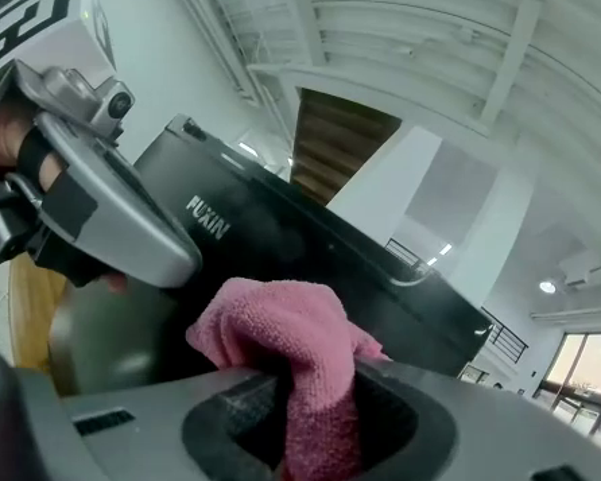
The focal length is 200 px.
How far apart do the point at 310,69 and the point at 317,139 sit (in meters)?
0.954

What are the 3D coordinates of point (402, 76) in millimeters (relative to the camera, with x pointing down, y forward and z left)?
(-1457, 1390, -841)

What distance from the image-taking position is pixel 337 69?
1698 millimetres

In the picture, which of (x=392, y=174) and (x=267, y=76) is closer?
(x=392, y=174)

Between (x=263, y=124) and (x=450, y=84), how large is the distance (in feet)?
10.762

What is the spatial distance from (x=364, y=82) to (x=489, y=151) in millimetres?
1178

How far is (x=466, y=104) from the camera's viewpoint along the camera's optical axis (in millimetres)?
1146

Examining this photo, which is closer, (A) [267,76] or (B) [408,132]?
(B) [408,132]

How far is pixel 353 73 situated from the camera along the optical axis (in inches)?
62.83

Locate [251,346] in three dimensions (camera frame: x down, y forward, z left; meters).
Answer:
(0.051, 0.090, 0.025)

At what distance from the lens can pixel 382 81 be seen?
4.744 ft

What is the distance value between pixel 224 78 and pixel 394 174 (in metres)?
2.904

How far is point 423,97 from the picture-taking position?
1272 mm

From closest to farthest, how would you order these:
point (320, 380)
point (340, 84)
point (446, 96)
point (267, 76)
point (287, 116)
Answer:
point (320, 380) → point (446, 96) → point (340, 84) → point (267, 76) → point (287, 116)

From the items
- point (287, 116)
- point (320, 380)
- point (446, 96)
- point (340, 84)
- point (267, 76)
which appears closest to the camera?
point (320, 380)

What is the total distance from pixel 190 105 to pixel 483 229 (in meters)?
3.686

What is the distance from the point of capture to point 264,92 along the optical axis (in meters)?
2.619

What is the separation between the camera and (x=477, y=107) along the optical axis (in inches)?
43.79

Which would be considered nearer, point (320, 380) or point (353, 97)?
point (320, 380)

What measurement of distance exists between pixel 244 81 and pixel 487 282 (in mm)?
3587

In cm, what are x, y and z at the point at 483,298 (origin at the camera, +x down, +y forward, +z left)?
(27.0, 73.7, -87.9)

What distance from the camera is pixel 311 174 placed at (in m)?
2.946

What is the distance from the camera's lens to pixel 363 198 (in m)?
1.594
